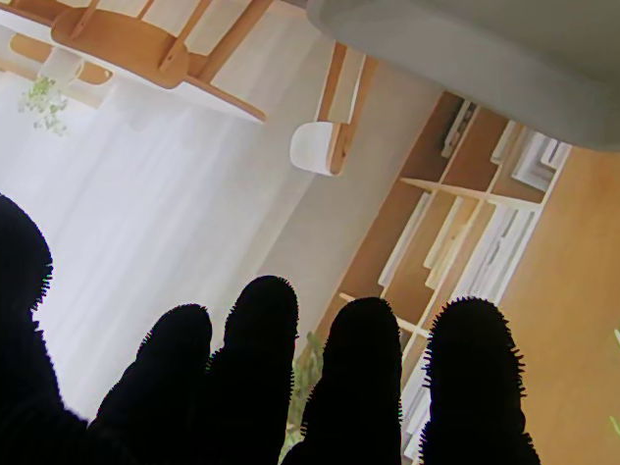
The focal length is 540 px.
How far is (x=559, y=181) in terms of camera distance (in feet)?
1.555

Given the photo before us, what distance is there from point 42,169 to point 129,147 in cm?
9.4

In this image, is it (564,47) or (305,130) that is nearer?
(564,47)

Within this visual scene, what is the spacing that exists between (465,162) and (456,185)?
0.022 m

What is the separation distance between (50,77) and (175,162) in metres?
0.177

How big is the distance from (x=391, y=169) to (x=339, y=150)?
0.155ft

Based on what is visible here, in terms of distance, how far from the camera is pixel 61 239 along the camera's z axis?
0.479 metres

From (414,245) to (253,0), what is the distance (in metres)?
0.282

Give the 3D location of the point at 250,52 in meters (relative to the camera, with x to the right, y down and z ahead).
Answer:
(-0.058, -0.173, 0.514)

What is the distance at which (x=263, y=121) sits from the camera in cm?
49.6

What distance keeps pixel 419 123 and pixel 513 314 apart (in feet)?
0.574

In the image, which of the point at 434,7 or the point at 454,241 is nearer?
the point at 434,7

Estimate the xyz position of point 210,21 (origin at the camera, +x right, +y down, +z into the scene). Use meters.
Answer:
(-0.100, -0.211, 0.526)

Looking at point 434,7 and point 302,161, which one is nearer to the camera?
point 434,7

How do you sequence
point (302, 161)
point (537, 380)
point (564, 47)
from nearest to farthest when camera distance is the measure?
point (564, 47) < point (537, 380) < point (302, 161)

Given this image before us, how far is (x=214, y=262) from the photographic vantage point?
468 mm

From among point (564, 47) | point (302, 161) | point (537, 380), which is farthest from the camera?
point (302, 161)

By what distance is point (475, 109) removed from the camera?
1.614 ft

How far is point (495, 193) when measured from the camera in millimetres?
473

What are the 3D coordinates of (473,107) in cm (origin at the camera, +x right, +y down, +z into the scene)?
(13.5, -10.7, 49.3)

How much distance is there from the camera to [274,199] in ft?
1.571

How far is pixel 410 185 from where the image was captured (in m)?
0.477

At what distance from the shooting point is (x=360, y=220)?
471 millimetres
